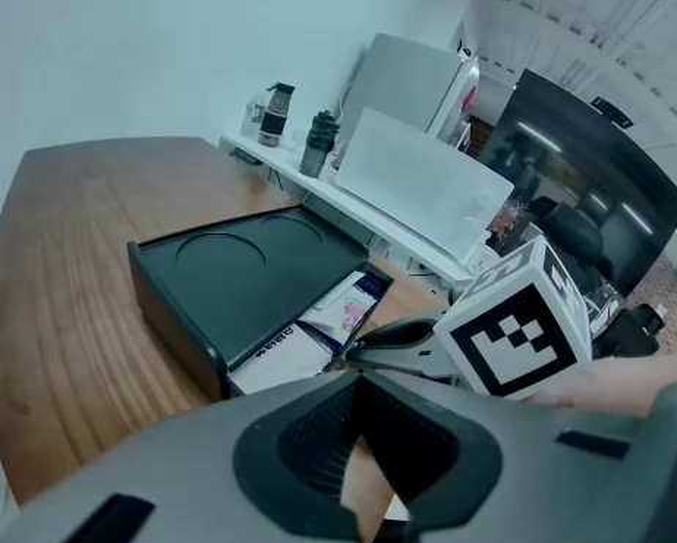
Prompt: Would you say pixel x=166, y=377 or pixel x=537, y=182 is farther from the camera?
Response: Pixel x=537, y=182.

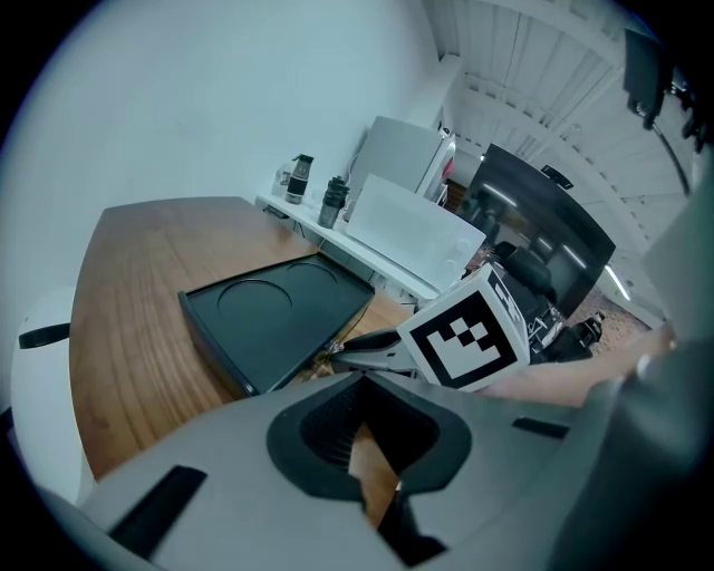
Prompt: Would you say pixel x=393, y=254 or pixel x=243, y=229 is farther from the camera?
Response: Pixel x=393, y=254.

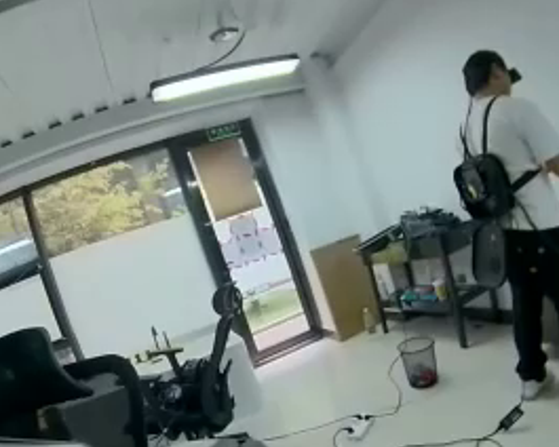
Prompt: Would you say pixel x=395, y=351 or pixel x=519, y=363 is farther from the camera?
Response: Pixel x=395, y=351.

